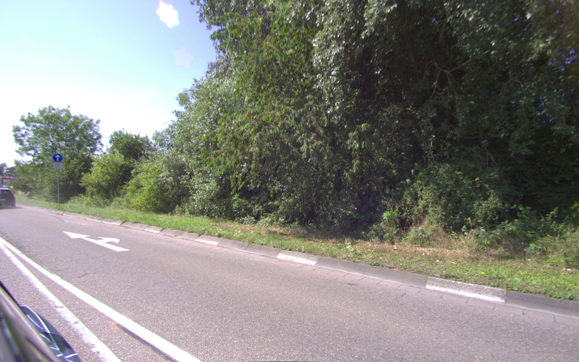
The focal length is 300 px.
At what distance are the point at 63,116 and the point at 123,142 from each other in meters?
6.75

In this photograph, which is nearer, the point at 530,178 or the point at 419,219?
the point at 419,219

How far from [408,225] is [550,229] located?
133 inches

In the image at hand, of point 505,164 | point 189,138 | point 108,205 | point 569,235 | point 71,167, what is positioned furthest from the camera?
point 71,167

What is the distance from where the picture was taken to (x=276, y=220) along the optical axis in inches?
391

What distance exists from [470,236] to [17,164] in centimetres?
3881

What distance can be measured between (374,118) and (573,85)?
5.27 meters

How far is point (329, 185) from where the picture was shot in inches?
378

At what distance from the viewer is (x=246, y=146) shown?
9.72m

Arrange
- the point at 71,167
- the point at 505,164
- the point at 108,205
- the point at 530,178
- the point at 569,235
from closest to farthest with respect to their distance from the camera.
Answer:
the point at 569,235 < the point at 505,164 < the point at 530,178 < the point at 108,205 < the point at 71,167

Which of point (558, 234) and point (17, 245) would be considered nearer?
point (558, 234)

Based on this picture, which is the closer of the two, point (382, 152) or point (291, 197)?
point (382, 152)

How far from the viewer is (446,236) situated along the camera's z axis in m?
7.74

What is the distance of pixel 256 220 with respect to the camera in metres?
12.6

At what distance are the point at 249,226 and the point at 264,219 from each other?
0.92 meters

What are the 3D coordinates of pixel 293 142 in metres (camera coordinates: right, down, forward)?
(0.27, -1.10, 9.16)

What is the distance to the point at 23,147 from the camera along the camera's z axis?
105 feet

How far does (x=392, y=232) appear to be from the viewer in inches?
328

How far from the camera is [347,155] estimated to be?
9460 millimetres

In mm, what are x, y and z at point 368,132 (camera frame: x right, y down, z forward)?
(2733, -1487, 9800)

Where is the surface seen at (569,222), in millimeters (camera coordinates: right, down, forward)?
(6953, 1020, 7360)

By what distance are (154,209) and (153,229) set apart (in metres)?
6.55

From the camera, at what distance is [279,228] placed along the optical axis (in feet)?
35.5
